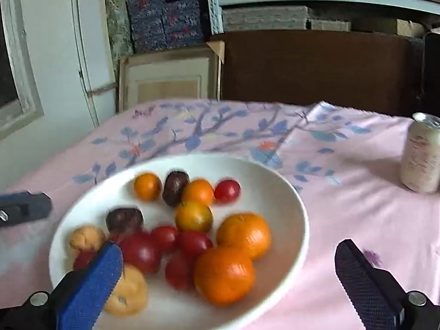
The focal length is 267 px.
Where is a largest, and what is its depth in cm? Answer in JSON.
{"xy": [244, 234], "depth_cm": 20.9}
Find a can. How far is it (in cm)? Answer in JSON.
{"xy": [425, 155], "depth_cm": 25.5}
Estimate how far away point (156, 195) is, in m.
0.311
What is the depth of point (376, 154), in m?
0.365
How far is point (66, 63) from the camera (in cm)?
112.7
